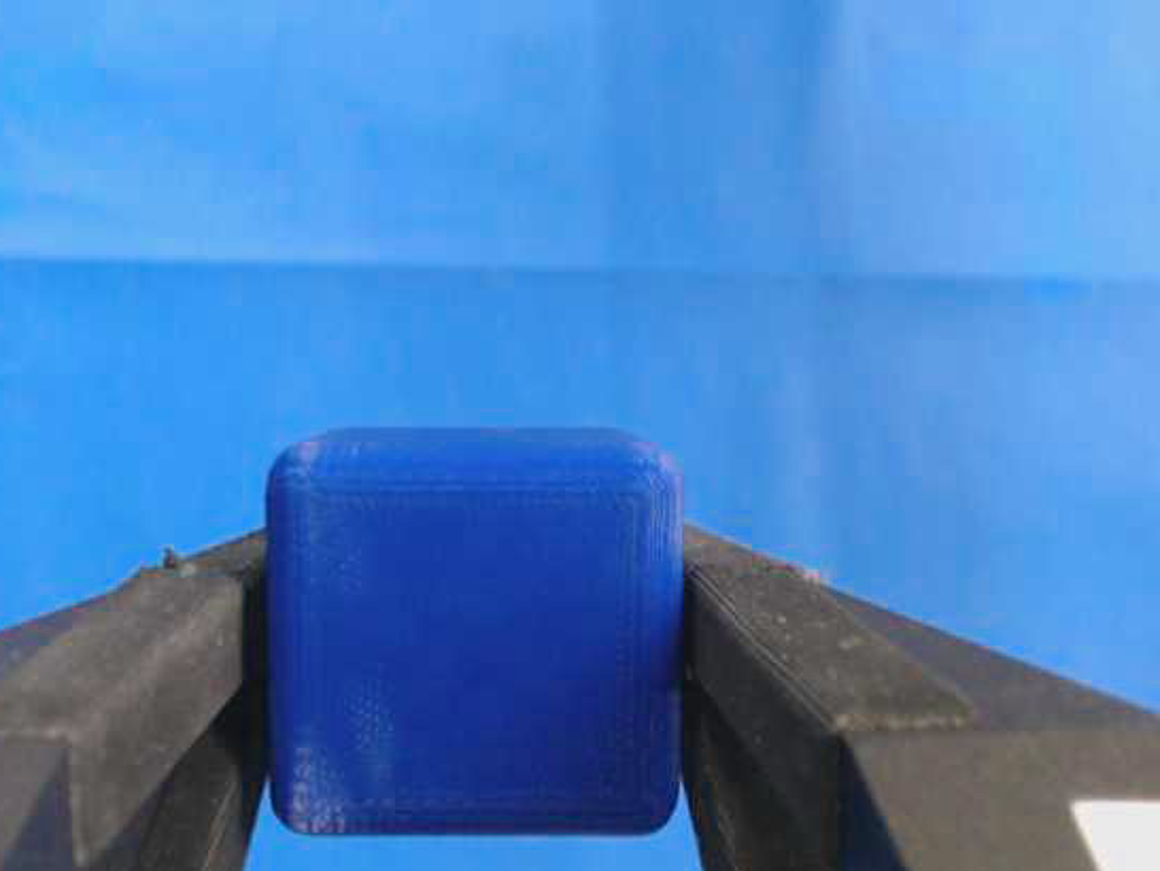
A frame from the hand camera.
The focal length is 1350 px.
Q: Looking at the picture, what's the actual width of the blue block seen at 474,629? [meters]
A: About 0.042 m, judging by the image.
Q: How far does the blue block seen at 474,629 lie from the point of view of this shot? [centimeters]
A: That's 13.5 cm.
